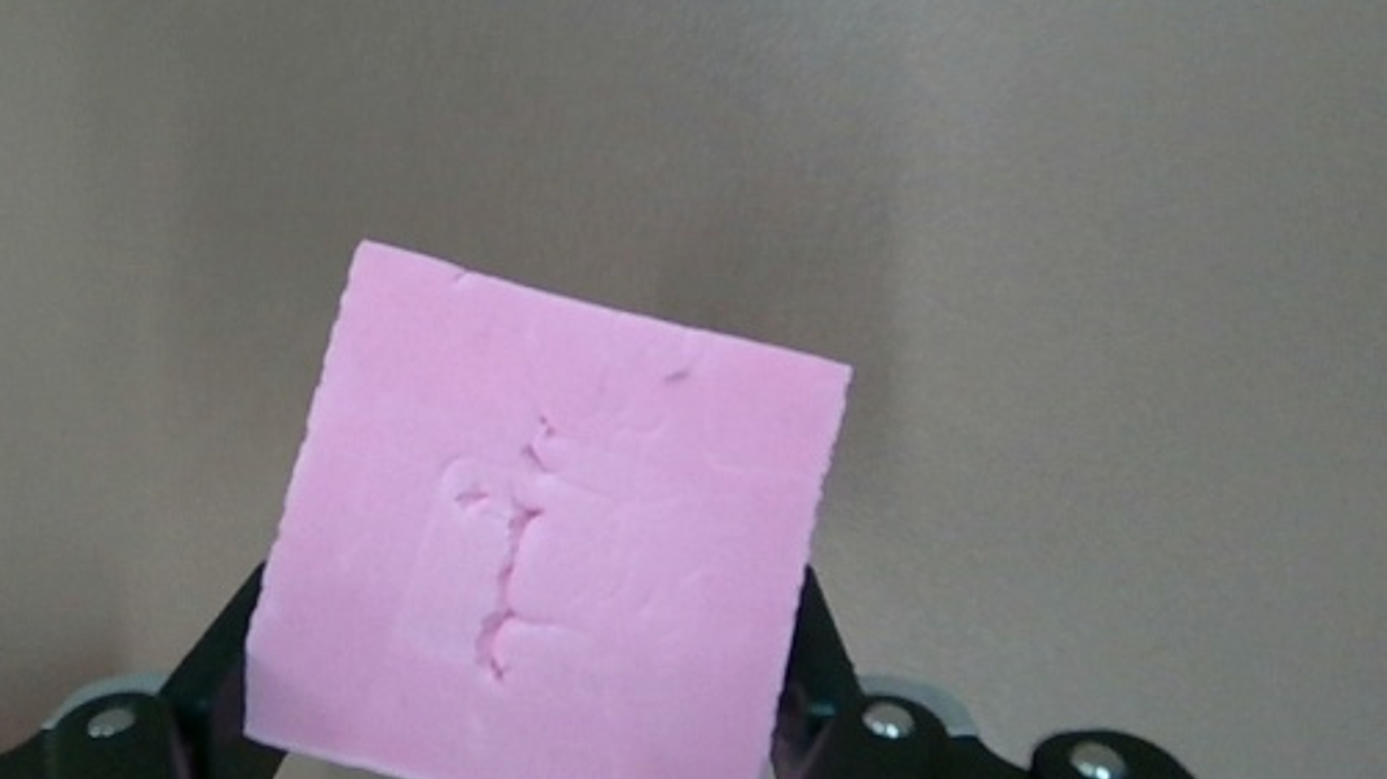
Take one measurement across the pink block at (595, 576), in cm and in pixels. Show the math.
Real size ~ 6.1 cm
Endpoints: (288, 497), (791, 627)
Size in pixels = sqrt((791 - 288)**2 + (627 - 497)**2) = 520 px
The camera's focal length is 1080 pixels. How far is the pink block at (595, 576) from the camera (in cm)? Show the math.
Distance = focal length * real size / size in pixels = 1080 * 6.1 / 520 = 12.7 cm
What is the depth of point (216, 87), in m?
0.231
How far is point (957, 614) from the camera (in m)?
0.203
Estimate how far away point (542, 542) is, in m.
0.124
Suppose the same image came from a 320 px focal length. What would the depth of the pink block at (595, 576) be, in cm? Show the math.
Distance = focal length * real size / size in pixels = 320 * 6.1 / 520 = 3.8 cm
